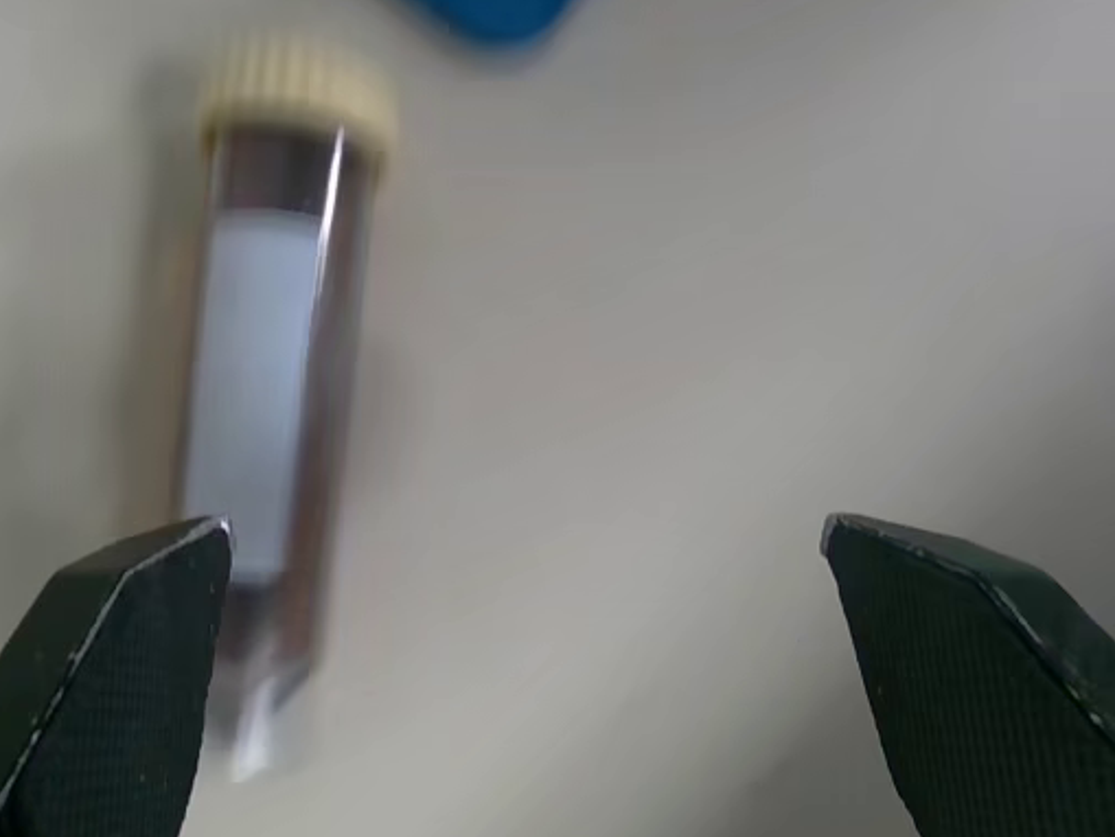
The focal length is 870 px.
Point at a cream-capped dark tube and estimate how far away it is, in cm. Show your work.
Location: (301, 117)
Edges: (189, 398), (347, 421)
Span in the image = sqrt((347 - 189)**2 + (421 - 398)**2) = 160 px
Real span ~ 2.6 cm
Depth = focal length * real span / span in the image = 870 * 2.6 / 160 = 14.1 cm
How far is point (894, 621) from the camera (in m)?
0.086
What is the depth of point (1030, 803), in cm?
6.6
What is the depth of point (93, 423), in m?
0.153
